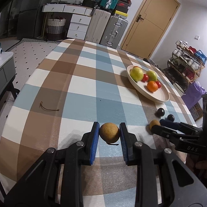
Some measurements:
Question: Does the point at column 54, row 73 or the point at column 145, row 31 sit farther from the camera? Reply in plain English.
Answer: Of the two, the point at column 54, row 73 and the point at column 145, row 31, the farther is the point at column 145, row 31.

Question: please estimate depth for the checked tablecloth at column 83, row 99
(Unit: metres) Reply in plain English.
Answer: The estimated depth of the checked tablecloth at column 83, row 99 from the camera is 0.205 m.

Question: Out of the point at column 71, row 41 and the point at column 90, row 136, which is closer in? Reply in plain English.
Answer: Of the point at column 71, row 41 and the point at column 90, row 136, nearest the camera position is the point at column 90, row 136.

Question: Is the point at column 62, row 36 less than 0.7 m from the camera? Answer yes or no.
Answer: No.

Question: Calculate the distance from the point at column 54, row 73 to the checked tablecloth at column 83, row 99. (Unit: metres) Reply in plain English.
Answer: The real-world distance between the point at column 54, row 73 and the checked tablecloth at column 83, row 99 is approximately 0.108 m.

